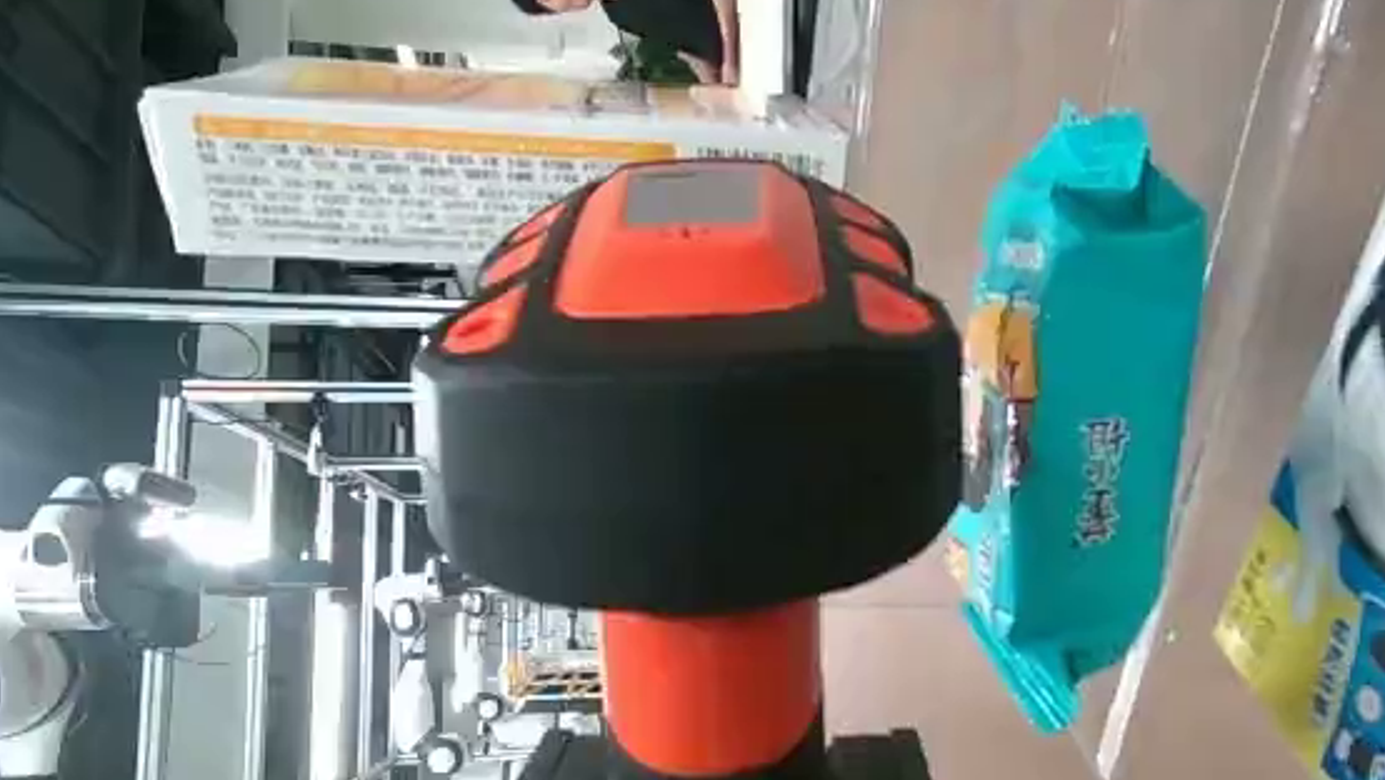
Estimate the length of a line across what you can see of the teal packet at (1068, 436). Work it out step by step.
True span ≈ 12.4 cm
Edges: (1031, 721), (1112, 114)
Span in the image = √((1112 - 1031)² + (721 - 114)²) = 612 px
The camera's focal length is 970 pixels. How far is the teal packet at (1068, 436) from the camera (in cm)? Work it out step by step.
Distance from the camera = focal length · true span / span in the image = 970 · 12.4 / 612 = 19.7 cm
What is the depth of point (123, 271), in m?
4.344
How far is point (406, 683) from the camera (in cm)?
278.2
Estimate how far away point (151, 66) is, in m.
4.719
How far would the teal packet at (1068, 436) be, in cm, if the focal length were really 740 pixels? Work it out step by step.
Distance from the camera = focal length · true span / span in the image = 740 · 12.4 / 612 = 15.0 cm
